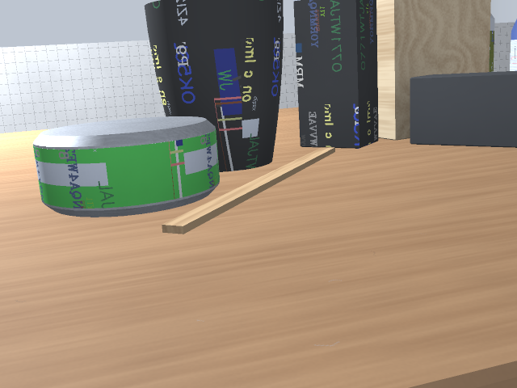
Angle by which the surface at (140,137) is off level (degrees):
45
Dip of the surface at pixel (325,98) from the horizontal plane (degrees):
90
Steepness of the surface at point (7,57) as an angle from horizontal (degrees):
90
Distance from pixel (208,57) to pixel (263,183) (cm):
7.9
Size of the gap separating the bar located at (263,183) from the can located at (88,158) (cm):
0.9
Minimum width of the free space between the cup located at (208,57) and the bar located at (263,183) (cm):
1.8
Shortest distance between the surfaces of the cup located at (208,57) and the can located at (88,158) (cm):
1.2
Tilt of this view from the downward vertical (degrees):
77
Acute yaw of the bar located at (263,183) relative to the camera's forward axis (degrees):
26
